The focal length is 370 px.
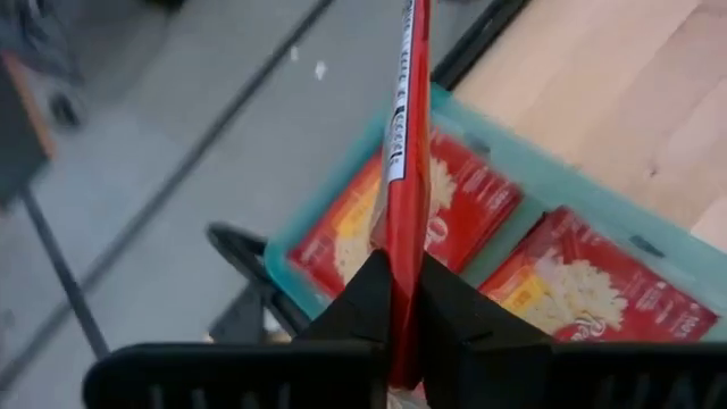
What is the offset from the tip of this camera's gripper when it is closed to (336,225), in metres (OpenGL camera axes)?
(-0.032, 0.006, -0.160)

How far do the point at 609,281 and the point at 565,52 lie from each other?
198 mm

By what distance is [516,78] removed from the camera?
319 mm

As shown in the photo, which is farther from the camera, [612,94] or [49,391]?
[49,391]

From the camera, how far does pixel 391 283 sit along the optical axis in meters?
0.083

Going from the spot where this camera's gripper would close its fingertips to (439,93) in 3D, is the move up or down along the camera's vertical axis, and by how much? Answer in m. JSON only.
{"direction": "up", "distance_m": 0.105}

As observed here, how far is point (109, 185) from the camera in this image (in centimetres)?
173.7

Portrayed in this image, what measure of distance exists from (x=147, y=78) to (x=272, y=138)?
91.0 cm

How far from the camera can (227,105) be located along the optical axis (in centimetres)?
161.6

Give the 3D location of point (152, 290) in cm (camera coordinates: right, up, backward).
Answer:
(-86.6, -33.2, -148.0)

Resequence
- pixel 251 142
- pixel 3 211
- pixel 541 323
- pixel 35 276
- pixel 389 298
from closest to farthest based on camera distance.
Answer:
pixel 389 298, pixel 541 323, pixel 251 142, pixel 35 276, pixel 3 211

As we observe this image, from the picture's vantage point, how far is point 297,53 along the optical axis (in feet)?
5.077

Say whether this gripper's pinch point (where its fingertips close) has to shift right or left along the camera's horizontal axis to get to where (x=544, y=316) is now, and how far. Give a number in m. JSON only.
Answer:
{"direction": "right", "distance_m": 0.101}

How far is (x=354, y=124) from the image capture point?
1362 millimetres

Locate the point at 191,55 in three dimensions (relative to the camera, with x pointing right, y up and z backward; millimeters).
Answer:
(-858, 750, -1789)

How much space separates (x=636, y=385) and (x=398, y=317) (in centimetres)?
5.1

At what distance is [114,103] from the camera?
1894 mm

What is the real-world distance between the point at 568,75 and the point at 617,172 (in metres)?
0.091

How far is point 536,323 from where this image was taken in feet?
0.745

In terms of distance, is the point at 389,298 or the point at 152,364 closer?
the point at 152,364

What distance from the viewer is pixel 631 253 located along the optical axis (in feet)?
0.757

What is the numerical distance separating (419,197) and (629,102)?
11.05 inches

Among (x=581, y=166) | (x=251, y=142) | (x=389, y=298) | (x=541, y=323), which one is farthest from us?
(x=251, y=142)

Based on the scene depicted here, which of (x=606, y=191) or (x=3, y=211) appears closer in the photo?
(x=606, y=191)

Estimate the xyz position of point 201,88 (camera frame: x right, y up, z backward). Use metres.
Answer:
(-0.767, 0.559, -1.701)

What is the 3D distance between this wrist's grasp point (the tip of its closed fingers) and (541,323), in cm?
16.1

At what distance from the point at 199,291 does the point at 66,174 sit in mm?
1128
